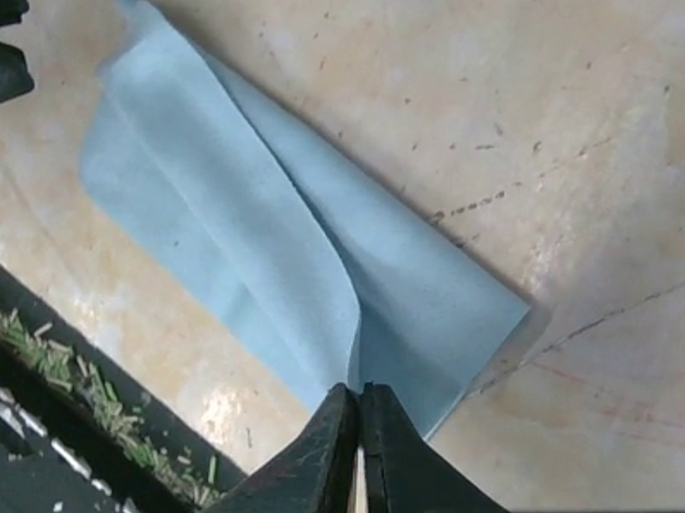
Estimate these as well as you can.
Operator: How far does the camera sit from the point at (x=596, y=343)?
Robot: About 0.143 meters
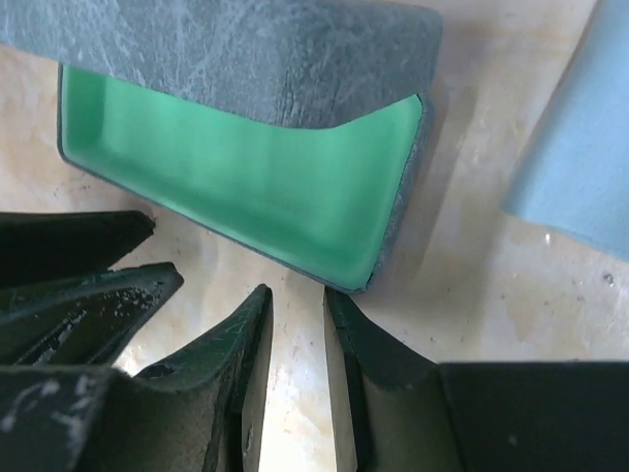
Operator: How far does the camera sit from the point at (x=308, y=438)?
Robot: About 0.173 meters
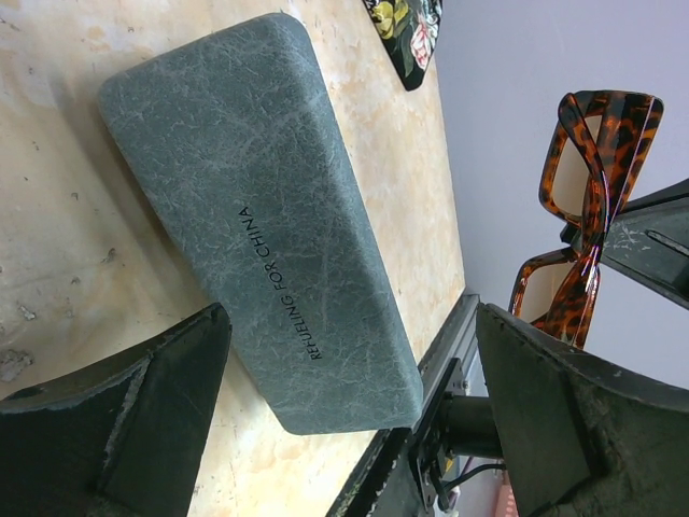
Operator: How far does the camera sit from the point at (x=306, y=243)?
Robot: About 0.137 meters
